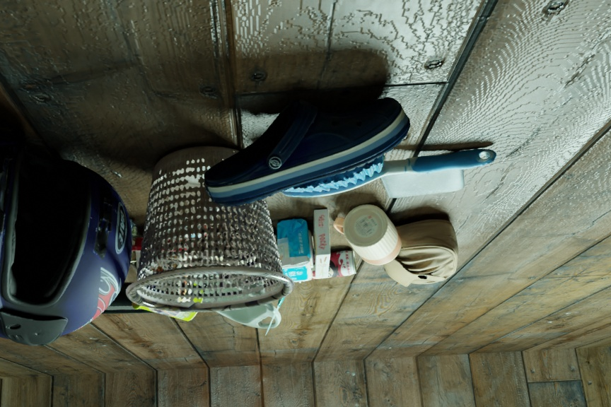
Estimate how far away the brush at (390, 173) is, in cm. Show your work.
Edges: (283, 193), (495, 154)
Real size across the view ≈ 30.0 cm
Size in the image = √((495 - 283)² + (193 - 154)²) = 216 px
Focal length ≈ 650 px
Depth = focal length · real size / size in the image = 650 · 30.0 / 216 = 90.3 cm
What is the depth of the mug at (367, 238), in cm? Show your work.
Edges: (351, 209), (392, 260)
Real size across the view ≈ 11.6 cm
Size in the image = √((392 - 351)² + (260 - 209)²) = 65 px
Depth = focal length · real size / size in the image = 650 · 11.6 / 65 = 116.0 cm
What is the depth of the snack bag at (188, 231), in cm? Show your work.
Edges: (155, 231), (212, 229)
Real size across the view ≈ 10.1 cm
Size in the image = √((212 - 155)² + (231 - 229)²) = 57 px
Depth = focal length · real size / size in the image = 650 · 10.1 / 57 = 115.2 cm
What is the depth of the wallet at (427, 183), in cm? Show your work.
Edges: (383, 186), (463, 178)
Real size across the view ≈ 12.3 cm
Size in the image = √((463 - 383)² + (186 - 178)²) = 80 px
Depth = focal length · real size / size in the image = 650 · 12.3 / 80 = 99.9 cm
